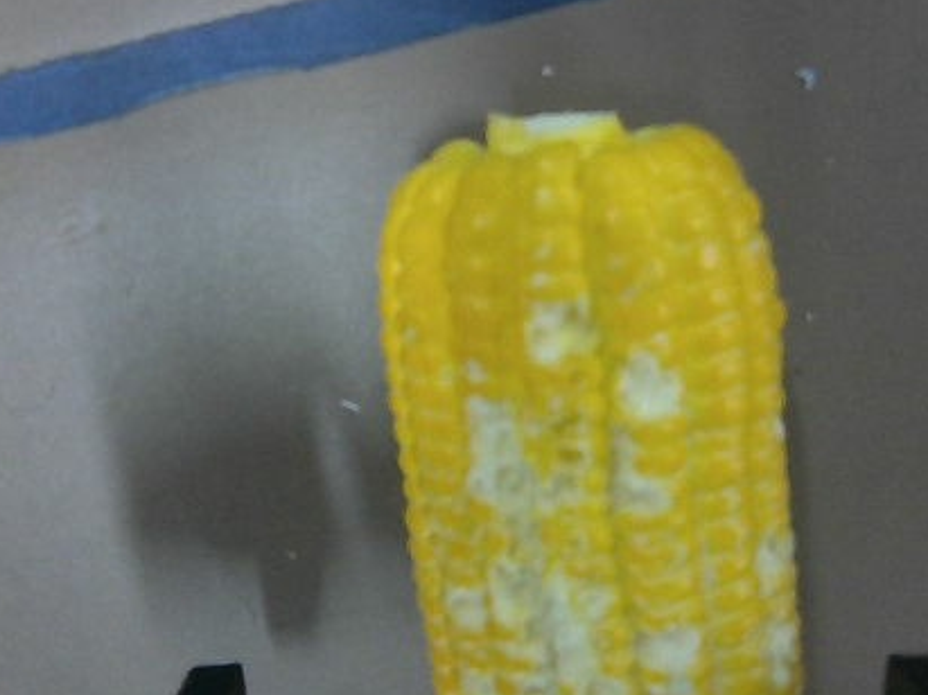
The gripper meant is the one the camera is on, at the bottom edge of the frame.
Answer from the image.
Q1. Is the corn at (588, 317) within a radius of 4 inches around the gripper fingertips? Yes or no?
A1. yes

